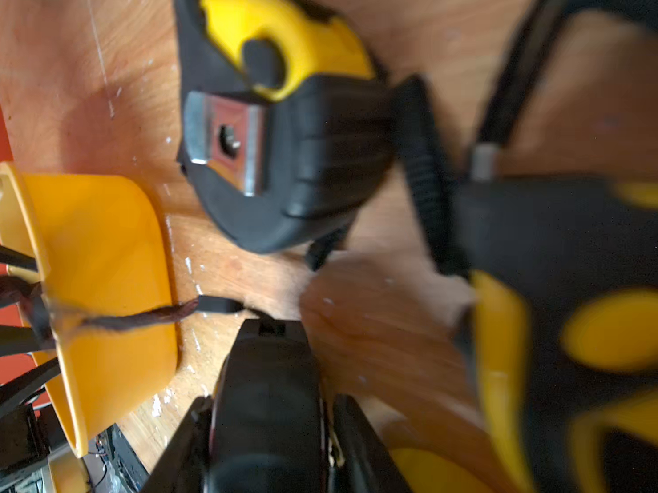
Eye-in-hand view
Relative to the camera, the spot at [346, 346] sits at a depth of 11.0 cm.
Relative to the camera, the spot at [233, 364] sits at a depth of 7.8 cm.
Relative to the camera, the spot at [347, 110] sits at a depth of 6.3 cm.
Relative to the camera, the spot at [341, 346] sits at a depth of 11.1 cm.
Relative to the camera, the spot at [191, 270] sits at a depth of 16.4 cm.
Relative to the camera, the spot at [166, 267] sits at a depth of 17.7 cm.
